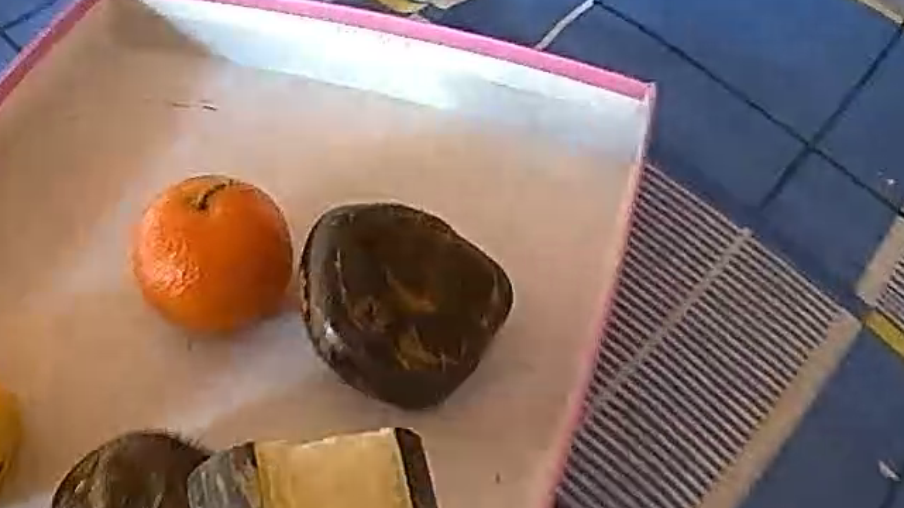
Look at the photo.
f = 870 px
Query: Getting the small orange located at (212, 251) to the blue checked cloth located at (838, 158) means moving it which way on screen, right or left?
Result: right
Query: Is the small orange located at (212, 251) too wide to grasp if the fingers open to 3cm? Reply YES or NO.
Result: YES
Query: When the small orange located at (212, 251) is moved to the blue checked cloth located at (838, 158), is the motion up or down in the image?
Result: up
